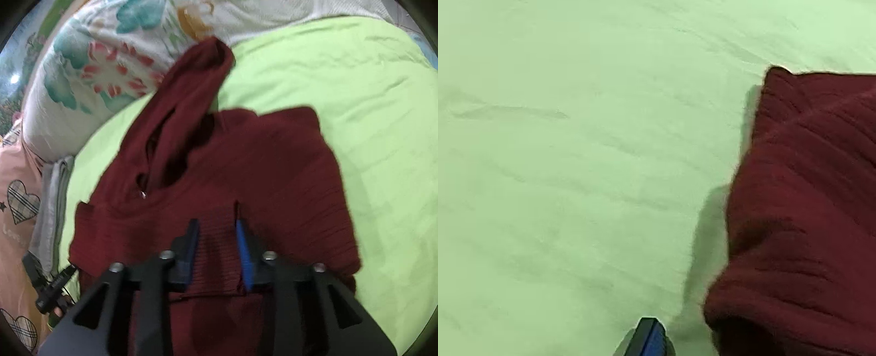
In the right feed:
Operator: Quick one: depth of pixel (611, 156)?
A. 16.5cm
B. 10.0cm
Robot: A.
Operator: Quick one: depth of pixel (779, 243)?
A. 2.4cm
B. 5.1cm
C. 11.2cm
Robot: C.
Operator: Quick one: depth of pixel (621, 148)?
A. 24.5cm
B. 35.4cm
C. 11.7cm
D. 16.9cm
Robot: D.
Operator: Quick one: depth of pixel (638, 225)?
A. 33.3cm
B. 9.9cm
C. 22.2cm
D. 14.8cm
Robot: D.
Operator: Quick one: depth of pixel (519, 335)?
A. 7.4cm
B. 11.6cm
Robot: B.
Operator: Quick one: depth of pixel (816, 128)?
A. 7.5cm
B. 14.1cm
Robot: B.
